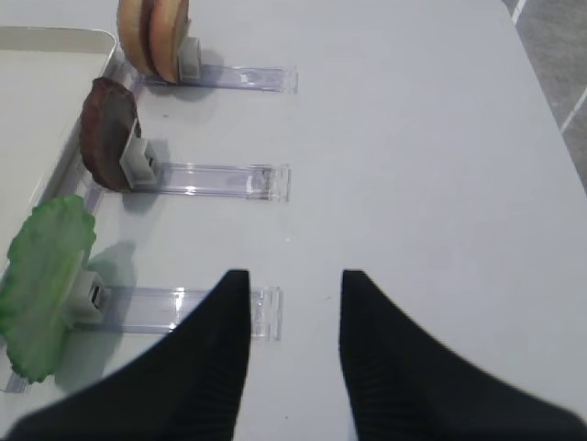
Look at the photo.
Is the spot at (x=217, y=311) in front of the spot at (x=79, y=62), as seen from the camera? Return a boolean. true
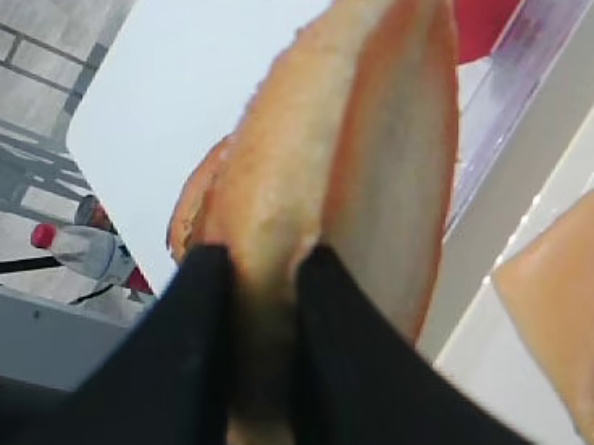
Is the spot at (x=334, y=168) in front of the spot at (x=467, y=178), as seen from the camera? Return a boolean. true
